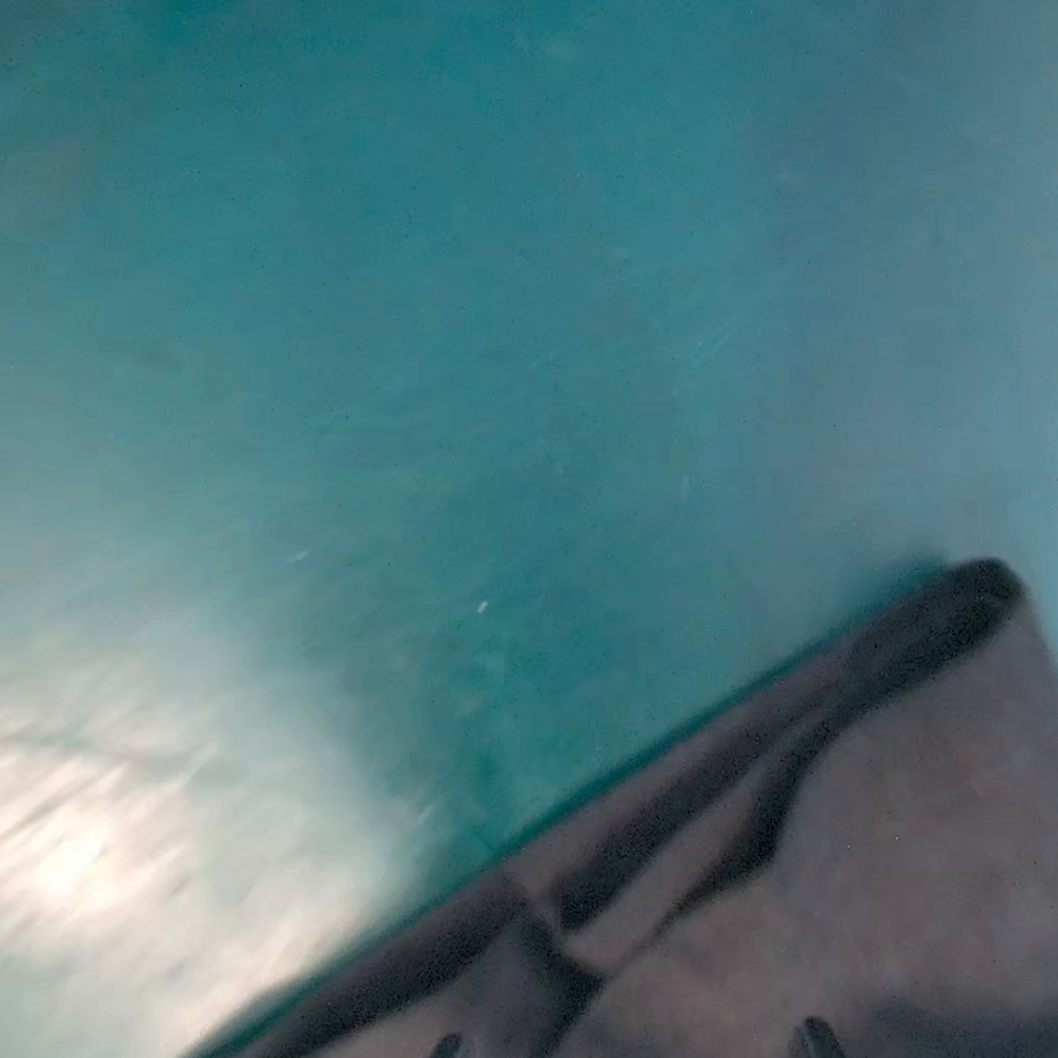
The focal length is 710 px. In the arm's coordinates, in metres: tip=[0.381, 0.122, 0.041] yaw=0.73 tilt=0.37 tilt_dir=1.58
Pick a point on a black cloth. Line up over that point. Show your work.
Black cloth: at (865, 859)
Spot straight below the gripper: (578, 904)
Offset right in the image ≈ 0.052 m
Offset up in the image ≈ 0.004 m
Image right, in the arm's axes = (cos(yaw), sin(yaw)) = (cos(0.73), sin(0.73)) = (0.745, 0.667)
Image up, in the arm's axes = (-sin(yaw), cos(yaw)) = (-0.667, 0.745)
Move = offset right · image right + offset up · image up = 0.052 · (0.745, 0.667) + 0.004 · (-0.667, 0.745) = (0.036, 0.038) m
New position = tip + move = (0.381, 0.122) + (0.036, 0.038) = (0.417, 0.160) m
Distance to move = √(0.036² + 0.038²) = 0.052 m
Lined up before the move (within 0.02 m)? 0.052 ≥ 0.02, so no
